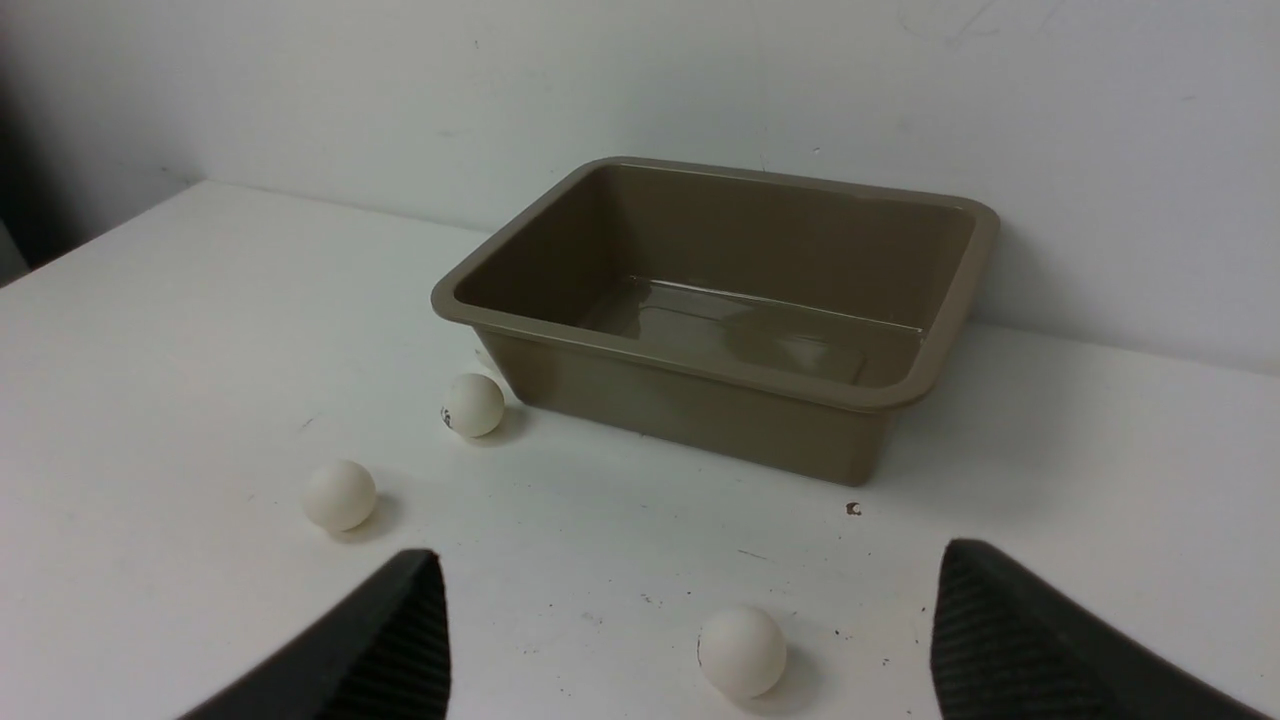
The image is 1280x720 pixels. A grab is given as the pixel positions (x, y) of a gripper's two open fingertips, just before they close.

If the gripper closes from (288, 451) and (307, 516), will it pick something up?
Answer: No

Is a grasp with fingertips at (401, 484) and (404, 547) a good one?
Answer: No

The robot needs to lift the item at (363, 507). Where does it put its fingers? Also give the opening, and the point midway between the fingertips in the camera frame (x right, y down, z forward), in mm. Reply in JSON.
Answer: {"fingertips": [[297, 535], [388, 487]], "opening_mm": 56, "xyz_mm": [-183, 78, 527]}

